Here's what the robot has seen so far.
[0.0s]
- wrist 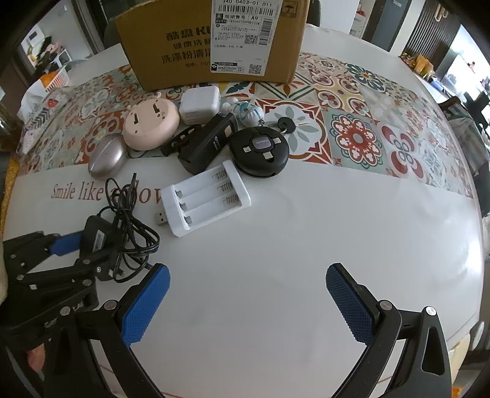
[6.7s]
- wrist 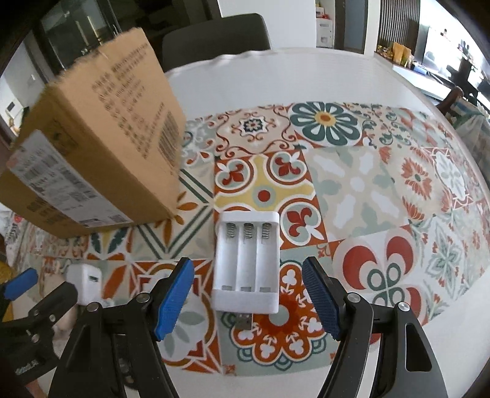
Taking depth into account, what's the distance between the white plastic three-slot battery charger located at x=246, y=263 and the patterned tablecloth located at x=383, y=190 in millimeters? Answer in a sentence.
Going straight from the white plastic three-slot battery charger located at x=246, y=263 to the patterned tablecloth located at x=383, y=190 covers 147 millimeters.
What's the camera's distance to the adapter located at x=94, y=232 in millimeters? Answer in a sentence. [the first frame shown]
The estimated depth of the adapter located at x=94, y=232 from the camera is 133 millimeters.
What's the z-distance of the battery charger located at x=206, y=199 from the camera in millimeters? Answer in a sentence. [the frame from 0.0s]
The battery charger located at x=206, y=199 sits 172 millimeters from the camera.
